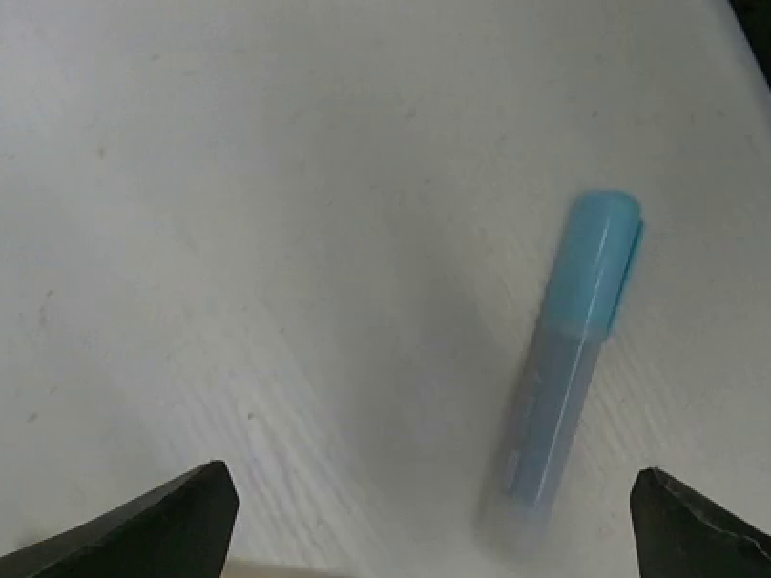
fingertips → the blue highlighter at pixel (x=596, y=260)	10.5 cm
